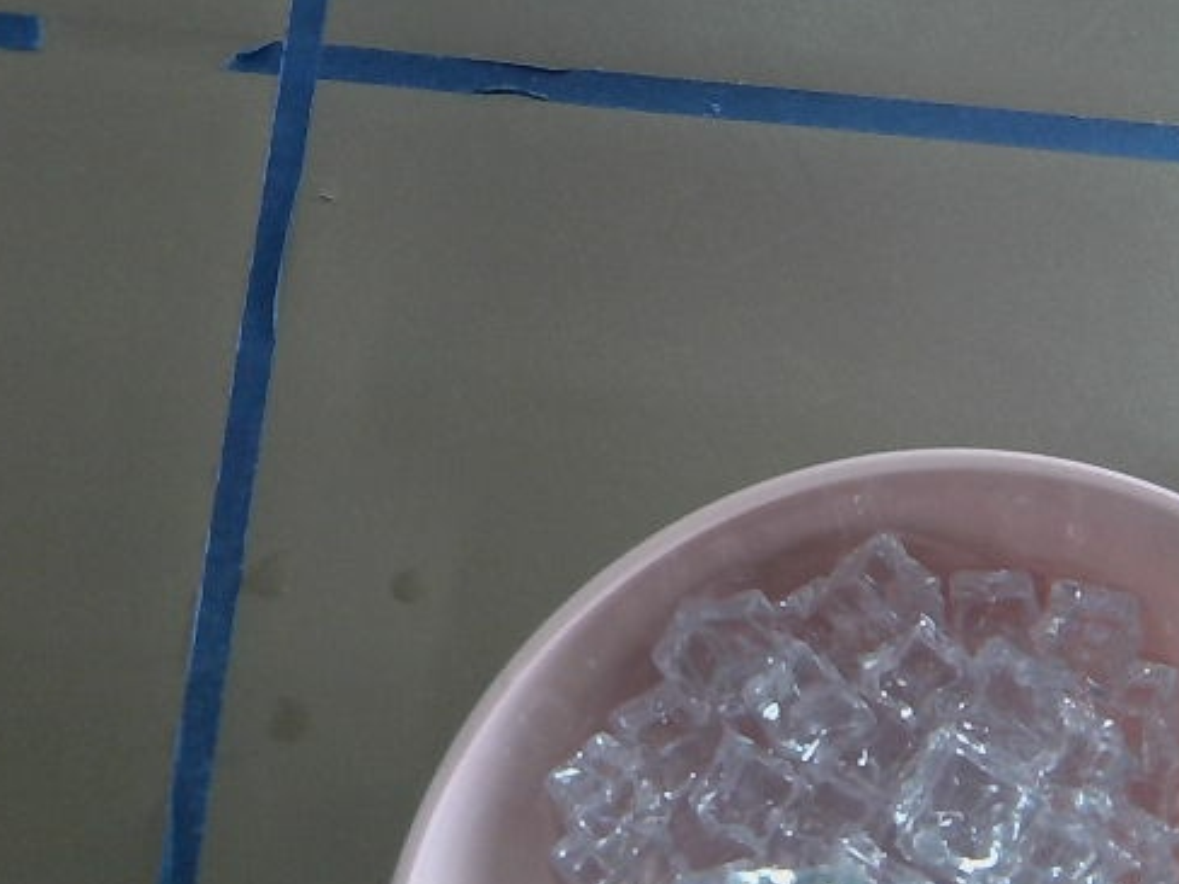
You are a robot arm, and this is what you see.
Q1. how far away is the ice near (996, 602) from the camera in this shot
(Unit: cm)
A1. 25.4 centimeters

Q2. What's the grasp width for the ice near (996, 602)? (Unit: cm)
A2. 2.0 centimeters

